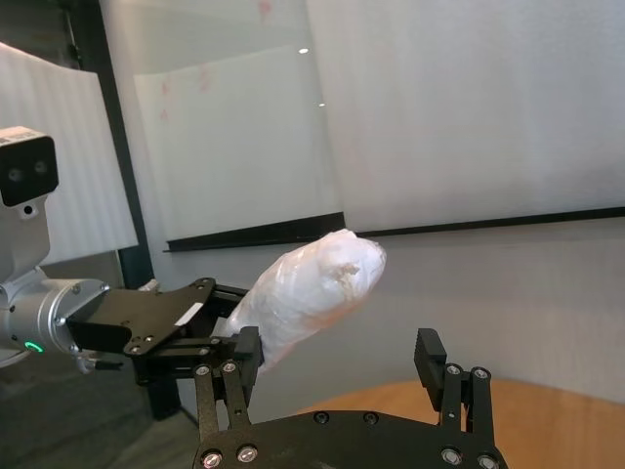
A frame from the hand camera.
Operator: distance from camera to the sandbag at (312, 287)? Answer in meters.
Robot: Maybe 0.197m.
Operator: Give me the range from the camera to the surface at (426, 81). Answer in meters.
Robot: The depth is 0.587m.
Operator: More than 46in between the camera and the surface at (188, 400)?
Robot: yes
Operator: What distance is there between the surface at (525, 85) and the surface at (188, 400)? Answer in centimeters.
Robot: approx 230.7cm
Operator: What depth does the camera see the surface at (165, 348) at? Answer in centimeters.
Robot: I'd say 23.5cm.
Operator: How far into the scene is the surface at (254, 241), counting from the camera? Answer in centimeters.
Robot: Roughly 117.7cm.
